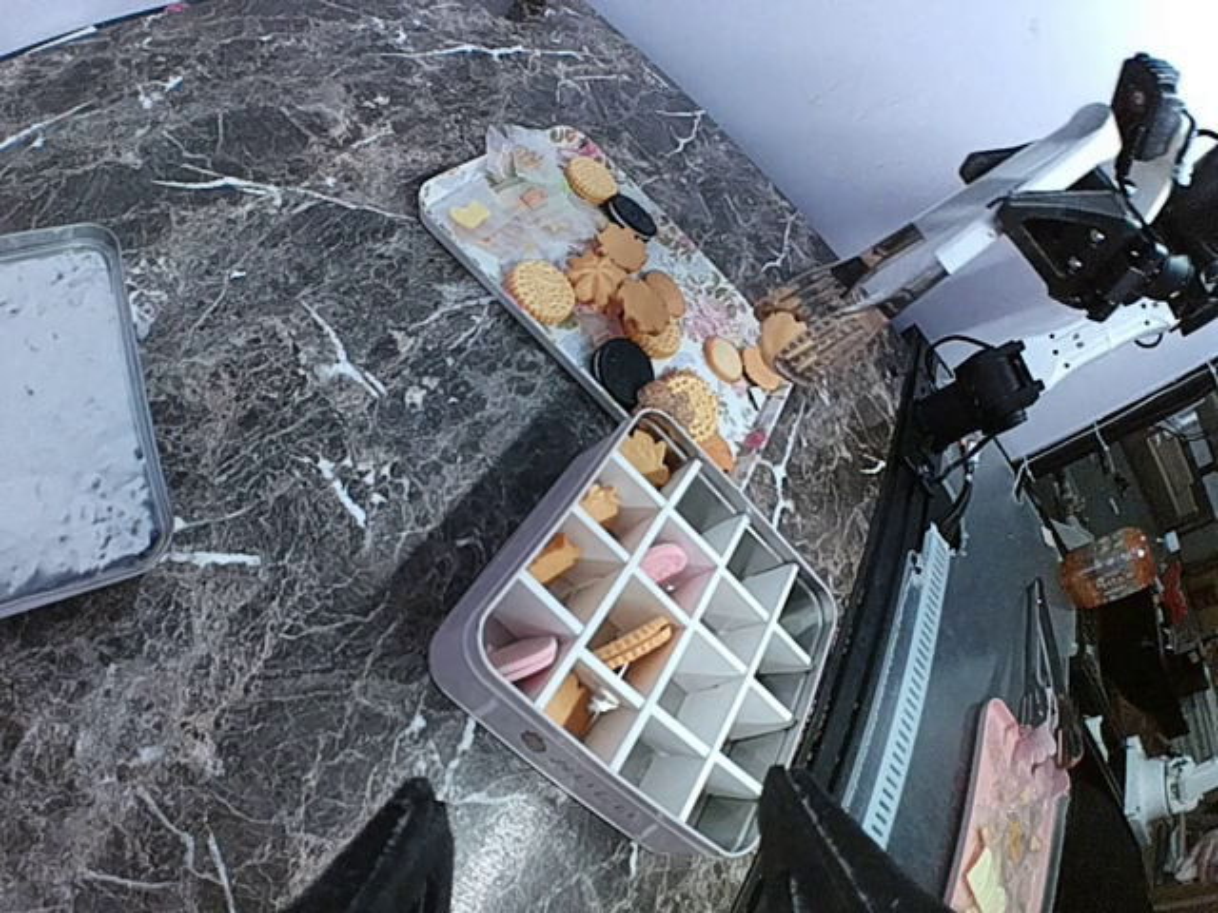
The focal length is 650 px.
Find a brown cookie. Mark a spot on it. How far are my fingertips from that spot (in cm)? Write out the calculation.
Where the fingertips would meet: pixel (607, 805), depth ≈ 9.2 cm
Brown cookie: pixel (619, 242), depth ≈ 47.1 cm
Forward = object depth − fingertip depth = 47.1 − 9.2 = 37.9 cm
Right of the fingertips ≈ 1.8 cm
Down from the fingertips ≈ -21.6 cm
Straight-line distance = √(forward² + right² + down²) = √(37.9² + 1.8² + (-21.6)²) = 43.7 cm
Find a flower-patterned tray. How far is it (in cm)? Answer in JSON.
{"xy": [720, 312], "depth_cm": 53.7}
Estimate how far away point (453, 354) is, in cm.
36.9
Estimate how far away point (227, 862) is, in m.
0.199
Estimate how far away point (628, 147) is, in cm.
58.5
